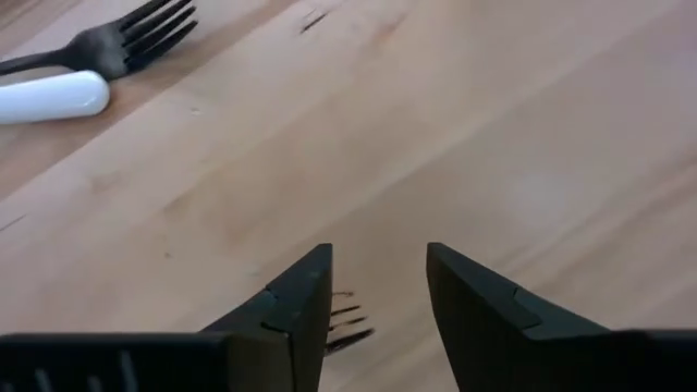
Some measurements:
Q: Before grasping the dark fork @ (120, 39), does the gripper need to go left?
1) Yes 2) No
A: 1
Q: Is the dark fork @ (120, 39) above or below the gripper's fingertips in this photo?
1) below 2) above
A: 2
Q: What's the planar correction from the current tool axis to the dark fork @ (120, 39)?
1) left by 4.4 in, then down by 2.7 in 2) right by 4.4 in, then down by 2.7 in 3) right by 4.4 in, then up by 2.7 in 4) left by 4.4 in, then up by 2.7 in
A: 4
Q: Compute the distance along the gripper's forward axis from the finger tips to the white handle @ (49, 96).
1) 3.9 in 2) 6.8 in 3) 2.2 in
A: 3
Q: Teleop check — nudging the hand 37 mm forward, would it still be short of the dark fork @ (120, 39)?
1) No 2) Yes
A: 2
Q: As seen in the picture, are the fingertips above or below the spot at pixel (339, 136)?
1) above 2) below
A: 2
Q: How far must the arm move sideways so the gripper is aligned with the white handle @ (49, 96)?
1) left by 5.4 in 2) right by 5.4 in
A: 1
